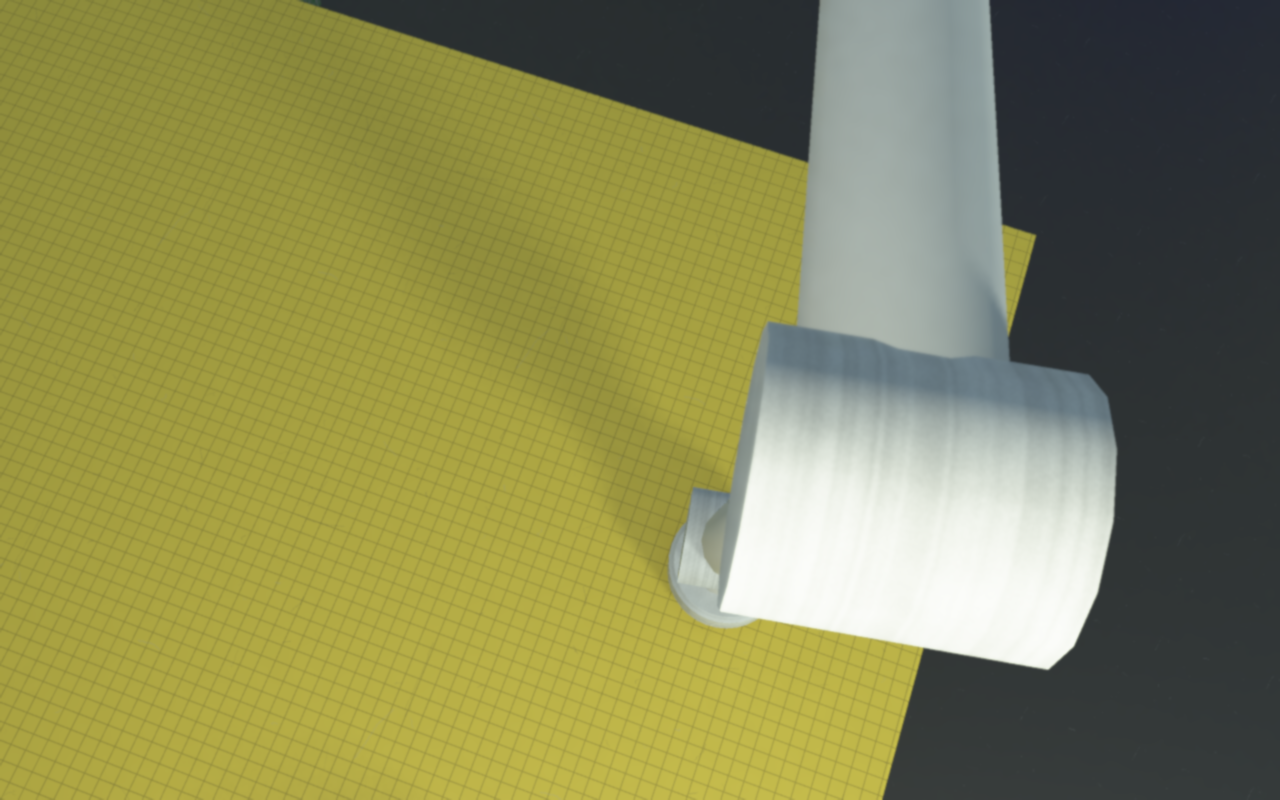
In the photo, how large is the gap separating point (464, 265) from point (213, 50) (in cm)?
32.2

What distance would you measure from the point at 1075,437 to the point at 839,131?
11.8 centimetres

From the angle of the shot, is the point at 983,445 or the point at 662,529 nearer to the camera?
the point at 983,445

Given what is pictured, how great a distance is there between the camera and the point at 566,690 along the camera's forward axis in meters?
0.913

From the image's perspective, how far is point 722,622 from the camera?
901 mm

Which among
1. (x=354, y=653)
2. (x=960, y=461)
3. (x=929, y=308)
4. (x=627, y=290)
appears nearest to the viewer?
(x=960, y=461)

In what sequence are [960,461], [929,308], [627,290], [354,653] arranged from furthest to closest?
[627,290] > [354,653] > [929,308] > [960,461]

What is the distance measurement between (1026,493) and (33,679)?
878 millimetres

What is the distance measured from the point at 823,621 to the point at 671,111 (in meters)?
1.672

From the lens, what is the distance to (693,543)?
2.667ft

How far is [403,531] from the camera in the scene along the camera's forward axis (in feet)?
3.119

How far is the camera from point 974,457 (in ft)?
0.818

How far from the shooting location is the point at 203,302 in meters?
1.011

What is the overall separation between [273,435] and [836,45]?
731 millimetres

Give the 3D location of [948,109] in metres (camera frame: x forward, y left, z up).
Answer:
(0.320, -0.083, 0.078)

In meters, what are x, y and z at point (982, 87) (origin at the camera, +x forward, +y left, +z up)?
(0.337, -0.097, 0.088)

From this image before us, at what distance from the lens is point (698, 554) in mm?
814

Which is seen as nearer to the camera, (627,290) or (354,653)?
(354,653)

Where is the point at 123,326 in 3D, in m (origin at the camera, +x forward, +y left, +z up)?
(1.003, 0.436, 0.062)

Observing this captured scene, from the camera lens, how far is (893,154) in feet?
1.017

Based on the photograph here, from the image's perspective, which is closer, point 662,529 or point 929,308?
point 929,308

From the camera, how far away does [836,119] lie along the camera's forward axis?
0.332m

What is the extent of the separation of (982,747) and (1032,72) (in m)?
1.051
